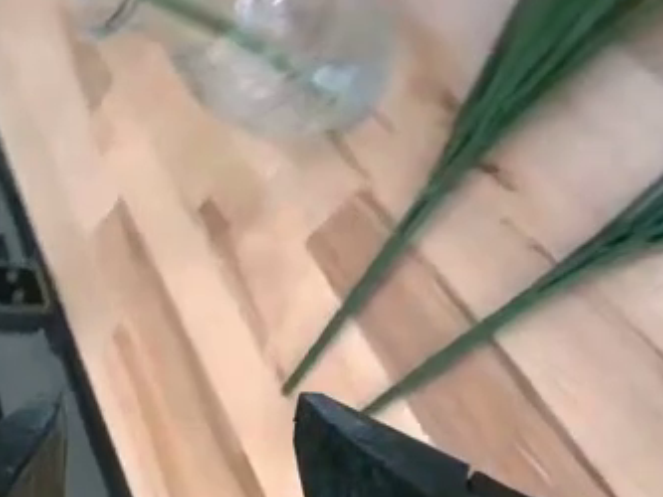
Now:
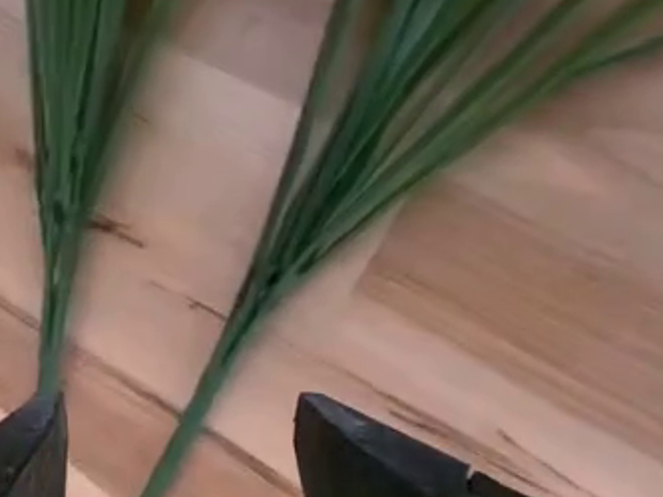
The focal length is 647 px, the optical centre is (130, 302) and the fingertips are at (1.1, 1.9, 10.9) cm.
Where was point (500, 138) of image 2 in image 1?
out of view
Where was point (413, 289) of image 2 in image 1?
out of view
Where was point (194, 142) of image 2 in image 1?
[600, 126]
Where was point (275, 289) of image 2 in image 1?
[618, 247]
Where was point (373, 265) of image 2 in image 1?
out of view
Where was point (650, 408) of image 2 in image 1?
out of view
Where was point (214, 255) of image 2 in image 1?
[572, 214]
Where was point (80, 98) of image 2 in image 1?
[531, 68]
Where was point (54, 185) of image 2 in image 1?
[473, 126]
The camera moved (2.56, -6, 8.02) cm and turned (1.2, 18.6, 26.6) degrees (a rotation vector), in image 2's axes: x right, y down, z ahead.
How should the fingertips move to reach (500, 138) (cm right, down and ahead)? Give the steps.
Match in image 1: out of view, so can't triangulate
Depth ≈ 13.3 cm
Right of the camera = (x − centre x) × depth / focal length = (500 − 130) × 13.3 / 647 = 7.6 cm
Down from the camera = (y − centre y) × depth / focal length = (138 − 302) × 13.3 / 647 = -3.4 cm
From the fingertips = (right, down, depth) − fingertips = (7.6, -3.4, 13.3) − (1.1, 1.9, 10.9) = (6.5, -5.3, 2.4) cm
Would closing now pinch that exact spot? no
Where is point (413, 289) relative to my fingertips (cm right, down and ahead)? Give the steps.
Match in image 1: out of view, so can't triangulate
Depth ≈ 14.9 cm
Right of the camera = (x − centre x) × depth / focal length = (413 − 130) × 14.9 / 647 = 6.5 cm
Down from the camera = (y − centre y) × depth / focal length = (289 − 302) × 14.9 / 647 = -0.3 cm
From the fingertips = (right, down, depth) − fingertips = (6.5, -0.3, 14.9) − (1.1, 1.9, 10.9) = (5.4, -2.2, 4.0) cm
Would closing now pinch that exact spot? no
